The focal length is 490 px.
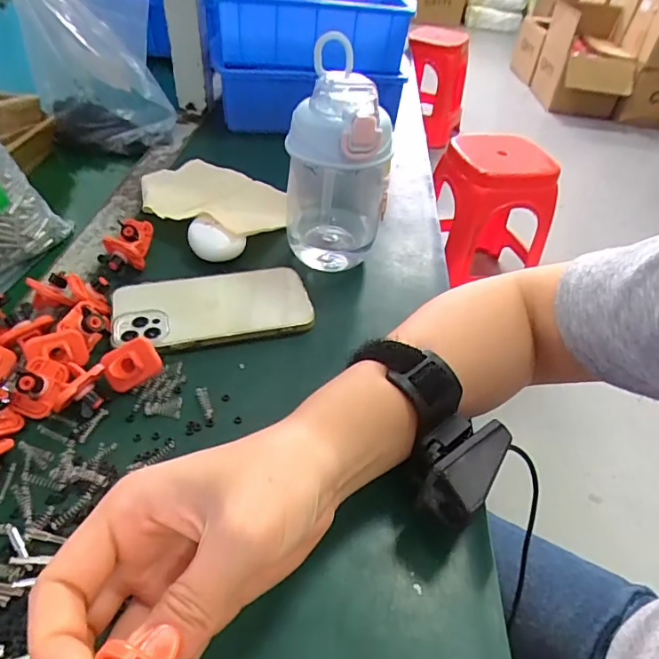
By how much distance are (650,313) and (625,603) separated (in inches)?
12.98

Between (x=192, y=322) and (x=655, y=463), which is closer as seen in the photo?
(x=192, y=322)

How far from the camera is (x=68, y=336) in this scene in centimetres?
32.1

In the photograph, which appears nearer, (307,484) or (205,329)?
(307,484)

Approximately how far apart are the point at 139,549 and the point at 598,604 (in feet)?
1.447

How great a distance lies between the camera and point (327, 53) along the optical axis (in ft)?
1.228

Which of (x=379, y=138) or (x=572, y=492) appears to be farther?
(x=572, y=492)

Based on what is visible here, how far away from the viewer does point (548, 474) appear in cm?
114.8

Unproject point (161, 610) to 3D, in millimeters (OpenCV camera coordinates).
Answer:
(-54, 90, 159)

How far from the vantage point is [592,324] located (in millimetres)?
284

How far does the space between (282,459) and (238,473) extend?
18mm

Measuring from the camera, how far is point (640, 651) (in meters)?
0.385

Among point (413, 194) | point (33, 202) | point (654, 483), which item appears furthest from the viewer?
point (654, 483)

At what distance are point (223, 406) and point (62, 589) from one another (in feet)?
0.540

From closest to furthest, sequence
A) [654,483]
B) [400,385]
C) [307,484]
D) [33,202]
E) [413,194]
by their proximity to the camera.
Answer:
[307,484], [400,385], [33,202], [413,194], [654,483]

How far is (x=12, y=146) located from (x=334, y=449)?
560mm

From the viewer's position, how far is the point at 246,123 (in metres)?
0.674

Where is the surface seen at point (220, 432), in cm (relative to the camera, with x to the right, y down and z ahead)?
(-6.7, 6.4, 30.6)

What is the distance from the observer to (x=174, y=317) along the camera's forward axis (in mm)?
361

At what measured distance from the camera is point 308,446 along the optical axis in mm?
199

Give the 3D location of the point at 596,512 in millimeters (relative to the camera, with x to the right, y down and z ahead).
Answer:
(599, 411, 1109)

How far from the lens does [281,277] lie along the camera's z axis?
0.401 meters

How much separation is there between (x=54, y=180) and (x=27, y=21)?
0.584 feet
